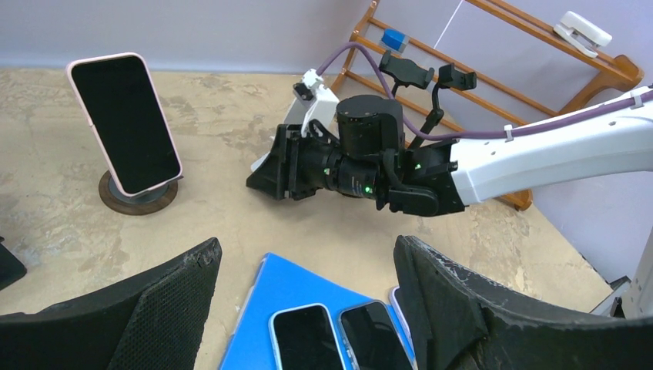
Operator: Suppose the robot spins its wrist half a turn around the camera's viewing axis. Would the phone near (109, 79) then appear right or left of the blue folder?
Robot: Right.
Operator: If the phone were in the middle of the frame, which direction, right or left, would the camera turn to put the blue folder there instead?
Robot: Right.
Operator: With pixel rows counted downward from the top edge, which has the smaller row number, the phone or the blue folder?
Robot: The phone.
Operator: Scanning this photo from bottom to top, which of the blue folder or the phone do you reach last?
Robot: The phone.
